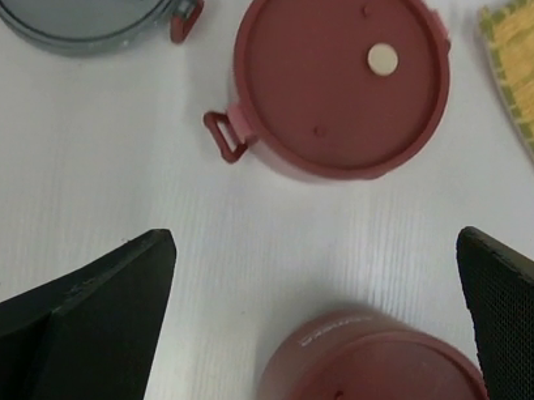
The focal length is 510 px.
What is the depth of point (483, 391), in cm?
30.9
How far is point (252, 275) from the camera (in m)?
0.378
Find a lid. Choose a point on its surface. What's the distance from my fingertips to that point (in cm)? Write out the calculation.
Where the fingertips would meet: at (311, 241), depth ≈ 14.9 cm
Lid: at (344, 51), depth ≈ 33.8 cm
Ahead = object depth - fingertip depth = 33.8 - 14.9 = 18.9 cm
Right of the fingertips ≈ 2.3 cm
Down from the fingertips ≈ -10.1 cm
Straight-line distance = sqrt(ahead^2 + right^2 + down^2) = sqrt(18.9^2 + 2.3^2 + (-10.1)^2) = 21.6 cm
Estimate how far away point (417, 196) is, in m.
0.409
